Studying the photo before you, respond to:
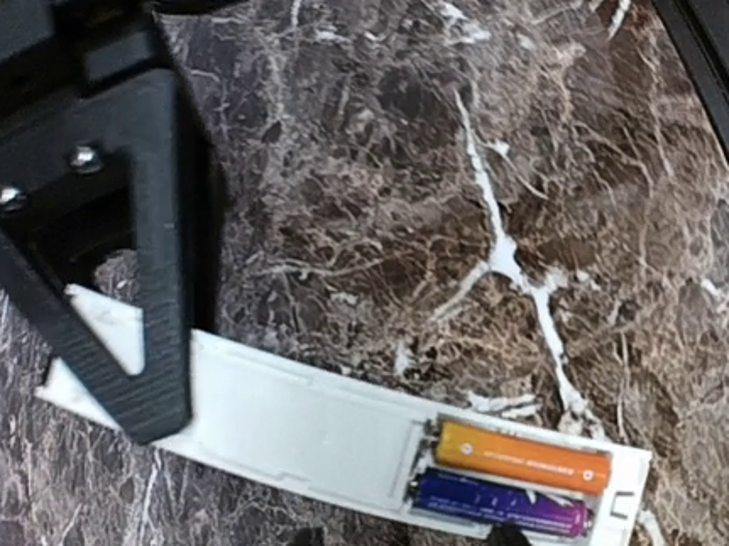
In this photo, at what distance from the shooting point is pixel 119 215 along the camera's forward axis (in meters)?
0.146

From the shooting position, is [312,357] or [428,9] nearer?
[312,357]

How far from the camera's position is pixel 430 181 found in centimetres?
29.2

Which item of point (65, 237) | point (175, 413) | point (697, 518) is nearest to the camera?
point (175, 413)

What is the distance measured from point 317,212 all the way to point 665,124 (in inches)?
7.47

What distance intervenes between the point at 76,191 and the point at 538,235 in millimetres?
198

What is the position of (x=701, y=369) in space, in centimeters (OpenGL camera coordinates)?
(13.4, -4.0, -20.3)

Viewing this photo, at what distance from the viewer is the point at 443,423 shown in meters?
0.127

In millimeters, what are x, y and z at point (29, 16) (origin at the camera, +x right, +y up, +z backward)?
(-72, 53, -101)

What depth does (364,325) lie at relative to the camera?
286mm

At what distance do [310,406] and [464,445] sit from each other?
35 millimetres

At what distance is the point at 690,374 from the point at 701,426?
0.072ft

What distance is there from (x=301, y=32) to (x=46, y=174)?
0.999 feet

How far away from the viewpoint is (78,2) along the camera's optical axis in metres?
0.105

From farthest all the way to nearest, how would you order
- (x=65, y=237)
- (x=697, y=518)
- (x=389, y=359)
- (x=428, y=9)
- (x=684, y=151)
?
(x=428, y=9)
(x=389, y=359)
(x=684, y=151)
(x=697, y=518)
(x=65, y=237)

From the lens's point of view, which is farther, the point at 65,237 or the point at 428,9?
the point at 428,9

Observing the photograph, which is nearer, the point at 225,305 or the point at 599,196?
the point at 599,196

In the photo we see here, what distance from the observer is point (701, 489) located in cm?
19.0

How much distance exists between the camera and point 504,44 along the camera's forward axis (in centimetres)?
29.5

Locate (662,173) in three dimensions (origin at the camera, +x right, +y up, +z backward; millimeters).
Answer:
(133, 44, -233)

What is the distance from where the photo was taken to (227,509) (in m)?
0.293

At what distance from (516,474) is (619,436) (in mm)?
113

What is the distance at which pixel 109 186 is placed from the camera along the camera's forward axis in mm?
125
